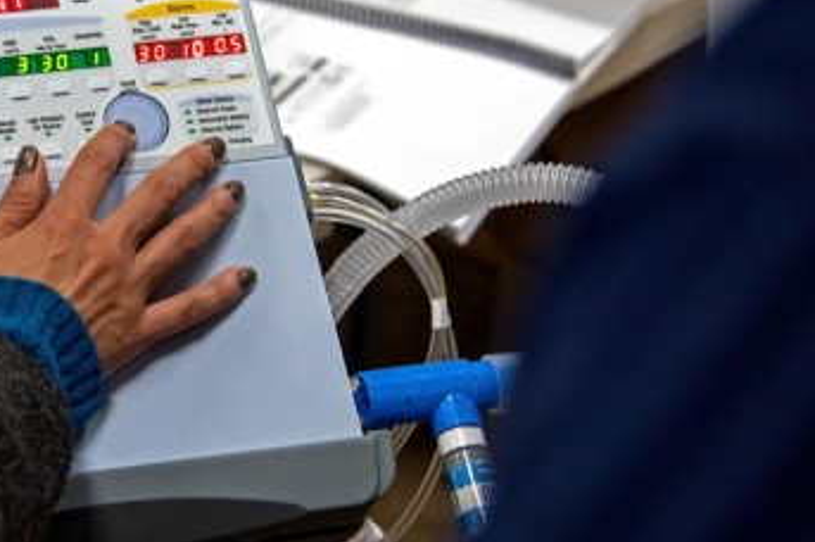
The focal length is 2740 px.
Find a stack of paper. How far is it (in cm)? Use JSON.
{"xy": [433, 43], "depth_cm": 174.7}
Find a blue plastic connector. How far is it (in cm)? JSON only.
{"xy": [447, 419], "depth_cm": 119.4}
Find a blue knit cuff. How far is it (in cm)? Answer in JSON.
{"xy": [32, 333], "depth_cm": 112.0}
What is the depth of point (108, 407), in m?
1.18
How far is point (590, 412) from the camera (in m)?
0.80
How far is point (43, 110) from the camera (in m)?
1.25
